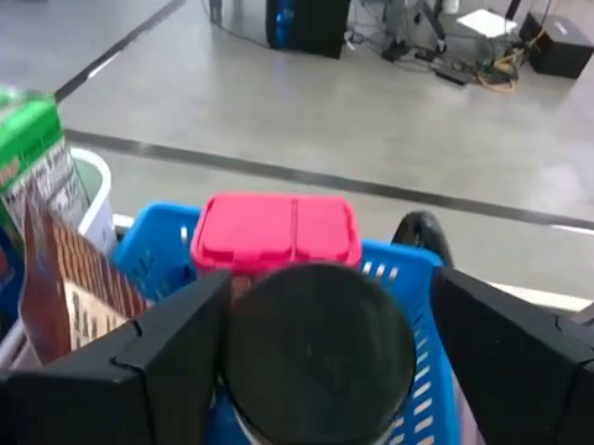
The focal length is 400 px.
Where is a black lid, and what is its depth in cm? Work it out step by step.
Position in the image: (319, 351)
Edges: (224, 355), (413, 352)
Size in pixels = √((413 - 224)² + (355 - 352)²) = 189 px
Real size ≈ 4.2 cm
Depth = focal length · real size / size in pixels = 400 · 4.2 / 189 = 8.9 cm
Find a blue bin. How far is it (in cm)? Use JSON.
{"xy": [151, 252], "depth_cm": 20.6}
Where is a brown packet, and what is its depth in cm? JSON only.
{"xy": [99, 289], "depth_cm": 12.4}
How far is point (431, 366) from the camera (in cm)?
16.7
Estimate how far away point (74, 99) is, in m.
1.851
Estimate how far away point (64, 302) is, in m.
0.103
